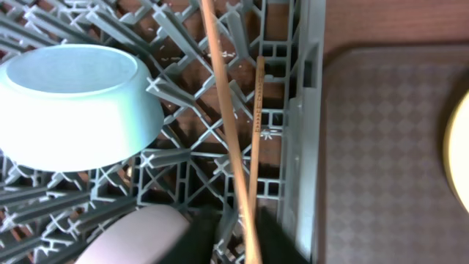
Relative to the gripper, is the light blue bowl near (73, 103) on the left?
Yes.
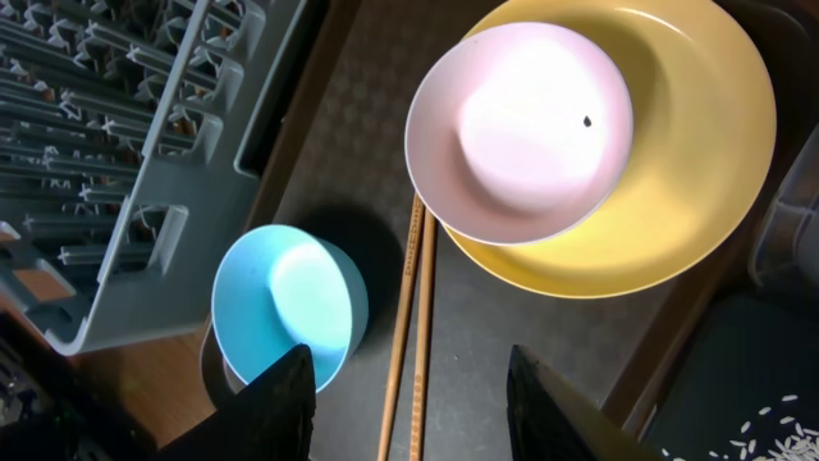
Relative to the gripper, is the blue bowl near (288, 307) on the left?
Yes.
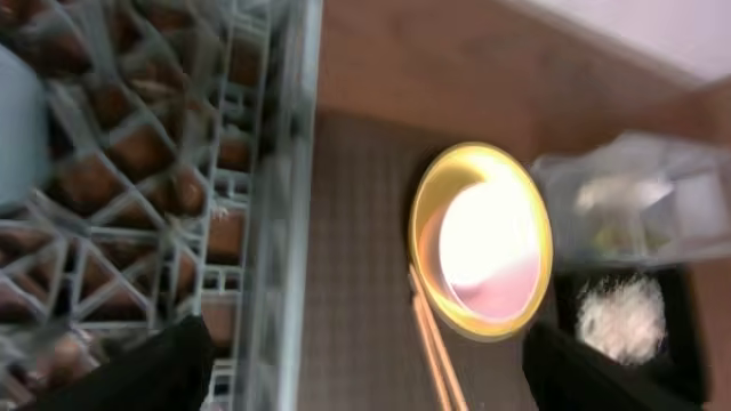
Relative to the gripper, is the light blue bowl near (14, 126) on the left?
Yes.
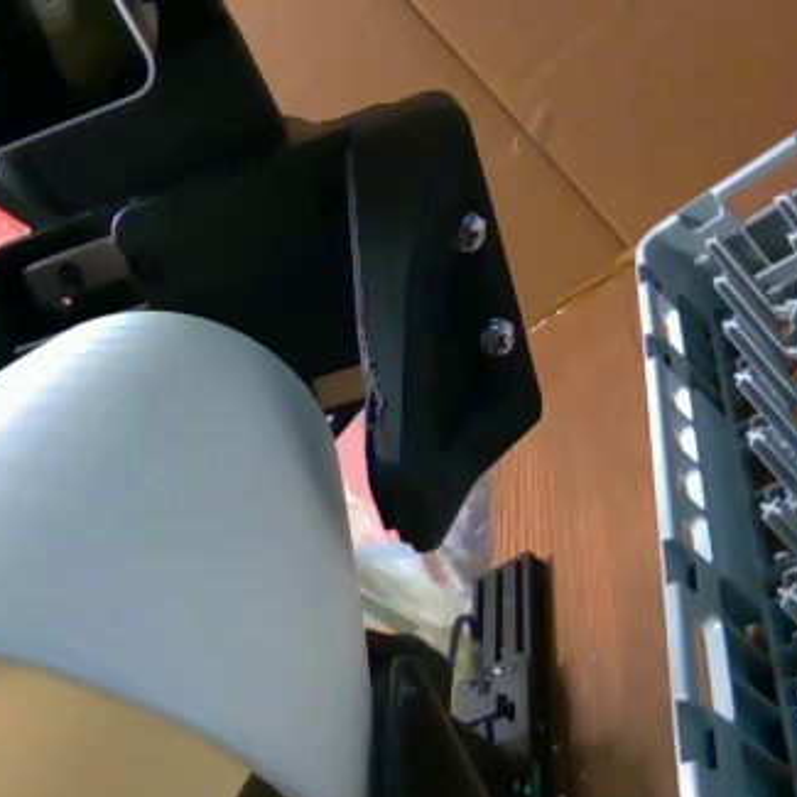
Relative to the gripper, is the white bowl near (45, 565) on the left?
Yes.
